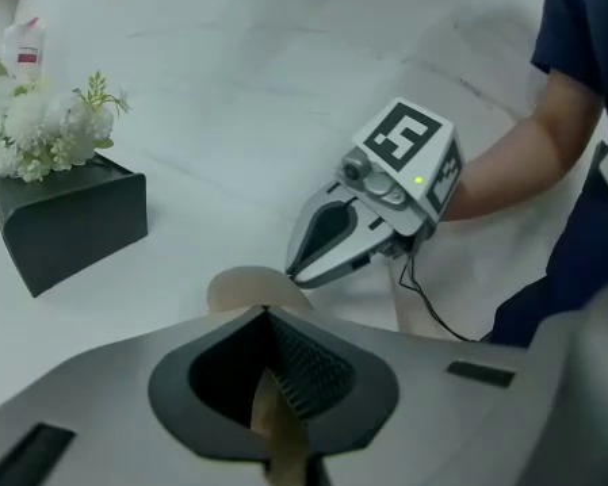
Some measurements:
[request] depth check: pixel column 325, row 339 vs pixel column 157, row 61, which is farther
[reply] pixel column 157, row 61
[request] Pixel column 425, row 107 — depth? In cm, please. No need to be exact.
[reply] 24
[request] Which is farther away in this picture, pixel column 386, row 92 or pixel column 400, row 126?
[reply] pixel column 386, row 92
